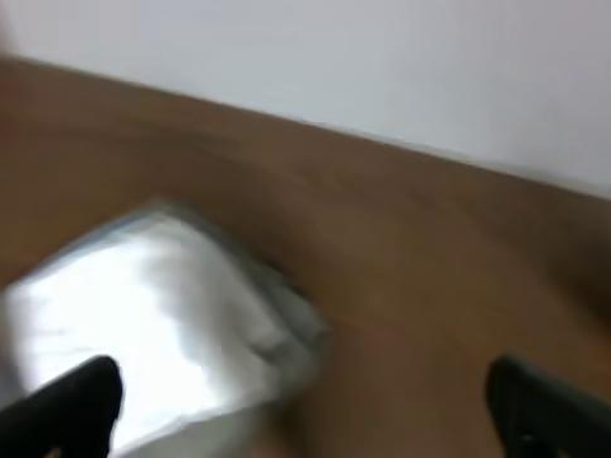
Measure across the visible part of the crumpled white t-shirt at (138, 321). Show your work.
True size ≈ 29.0 cm
Edges: (64, 247), (251, 434)
Size in the image = √((251 − 64)² + (434 − 247)²) = 264 px
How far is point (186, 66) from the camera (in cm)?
66.3
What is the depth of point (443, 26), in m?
0.562
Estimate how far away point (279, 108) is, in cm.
71.5
